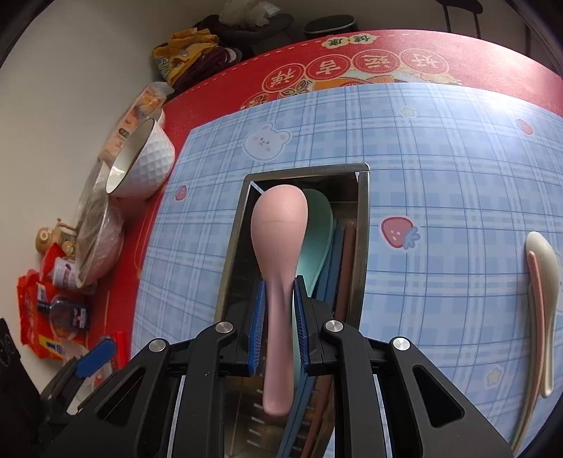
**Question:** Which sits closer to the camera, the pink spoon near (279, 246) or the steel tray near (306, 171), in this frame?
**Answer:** pink spoon

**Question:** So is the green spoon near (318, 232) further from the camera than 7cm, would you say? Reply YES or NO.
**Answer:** YES

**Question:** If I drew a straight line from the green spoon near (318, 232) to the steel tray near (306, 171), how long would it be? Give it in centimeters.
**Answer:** 4.4

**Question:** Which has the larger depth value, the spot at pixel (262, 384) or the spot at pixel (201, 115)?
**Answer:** spot at pixel (201, 115)

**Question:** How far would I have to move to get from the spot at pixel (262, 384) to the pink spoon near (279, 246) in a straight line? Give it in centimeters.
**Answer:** 12.2

